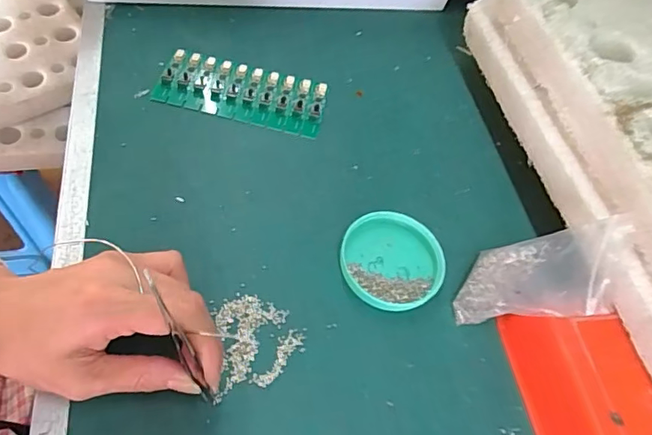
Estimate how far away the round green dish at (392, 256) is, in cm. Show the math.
Opposite edges: (339, 260), (445, 260)
Real size: about 7.1 cm
Size in pixels = 445 - 339 = 106 px
Focal length: about 490 px
Depth = focal length * real size / size in pixels = 490 * 7.1 / 106 = 32.8 cm
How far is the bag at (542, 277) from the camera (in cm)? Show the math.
Opposite edges: (457, 323), (628, 224)
Real size: about 11.5 cm
Size in pixels = sqrt((628 - 457)^2 + (323 - 224)^2) = 198 px
Depth = focal length * real size / size in pixels = 490 * 11.5 / 198 = 28.5 cm
